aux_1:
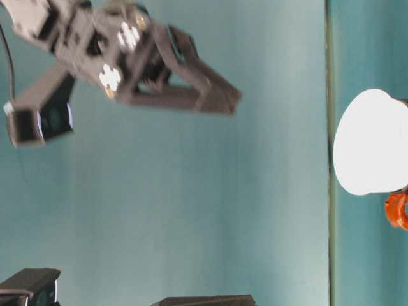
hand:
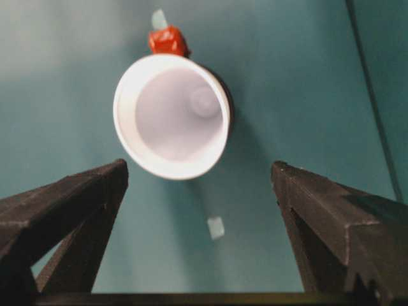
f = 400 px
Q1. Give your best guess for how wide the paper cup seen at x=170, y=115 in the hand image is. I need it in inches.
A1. approximately 3.0 inches

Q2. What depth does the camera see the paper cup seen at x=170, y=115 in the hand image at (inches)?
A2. approximately 11.9 inches

